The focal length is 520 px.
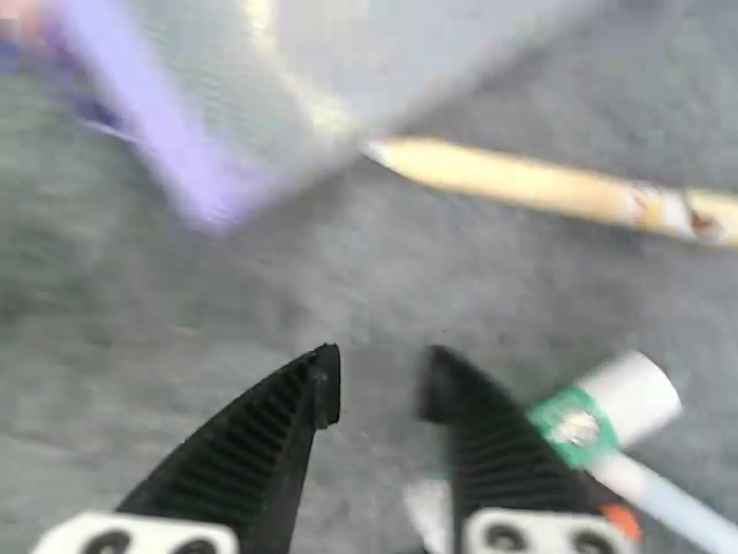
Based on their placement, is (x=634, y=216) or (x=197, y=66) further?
(x=634, y=216)

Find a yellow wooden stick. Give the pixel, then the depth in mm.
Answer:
(543, 185), 146 mm

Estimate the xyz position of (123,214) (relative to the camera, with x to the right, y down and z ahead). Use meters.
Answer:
(-0.065, -0.016, 0.132)

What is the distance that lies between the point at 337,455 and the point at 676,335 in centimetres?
11.3

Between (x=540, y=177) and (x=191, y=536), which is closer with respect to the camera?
(x=191, y=536)

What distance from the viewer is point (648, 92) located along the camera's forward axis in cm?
15.1

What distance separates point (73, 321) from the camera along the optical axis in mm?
134

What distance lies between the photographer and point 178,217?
0.442 ft

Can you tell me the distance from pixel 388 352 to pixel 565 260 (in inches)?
2.34

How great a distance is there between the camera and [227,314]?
14.1 cm

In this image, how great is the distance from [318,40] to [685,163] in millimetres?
113

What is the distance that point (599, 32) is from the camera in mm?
145

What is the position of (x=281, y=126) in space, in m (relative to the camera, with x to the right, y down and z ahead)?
(-0.025, -0.039, 0.135)

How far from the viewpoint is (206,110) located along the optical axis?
13.1 cm

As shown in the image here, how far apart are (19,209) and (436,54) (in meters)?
0.113

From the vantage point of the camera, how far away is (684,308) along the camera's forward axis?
165 mm

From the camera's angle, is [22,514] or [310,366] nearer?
[310,366]

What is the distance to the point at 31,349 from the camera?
0.134 metres

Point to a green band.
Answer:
[601, 414]
